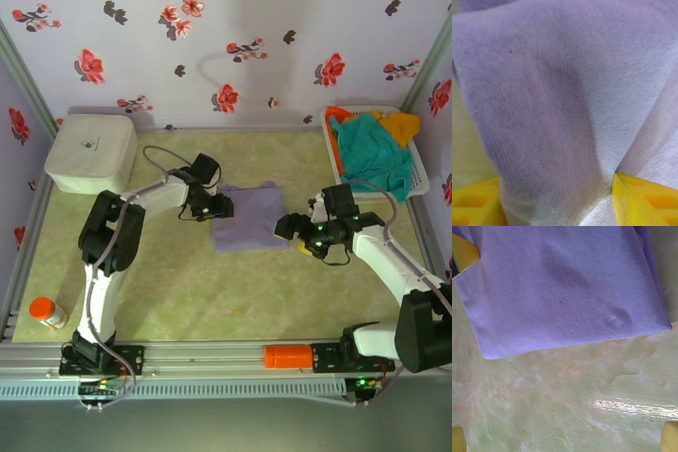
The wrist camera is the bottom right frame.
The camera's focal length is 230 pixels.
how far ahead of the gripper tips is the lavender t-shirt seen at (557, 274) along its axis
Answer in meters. 0.109m.
